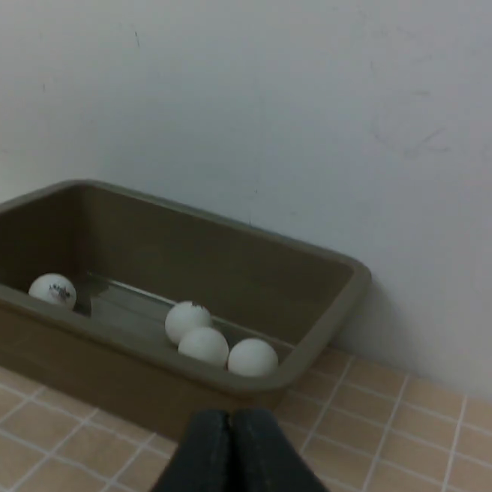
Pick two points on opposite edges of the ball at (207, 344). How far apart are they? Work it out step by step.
True size ≈ 3.7 cm
Opposite edges: (184, 336), (227, 352)
Apparent size = √((227 - 184)² + (352 - 336)²) = 46 px
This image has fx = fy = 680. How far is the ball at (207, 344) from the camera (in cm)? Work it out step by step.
Distance = focal length · true size / apparent size = 680 · 3.7 / 46 = 54.7 cm
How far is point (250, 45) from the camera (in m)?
0.555
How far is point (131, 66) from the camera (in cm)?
61.5
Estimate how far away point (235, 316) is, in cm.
62.4
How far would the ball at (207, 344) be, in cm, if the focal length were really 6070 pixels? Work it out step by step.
Distance = focal length · true size / apparent size = 6070 · 3.7 / 46 = 488.2 cm
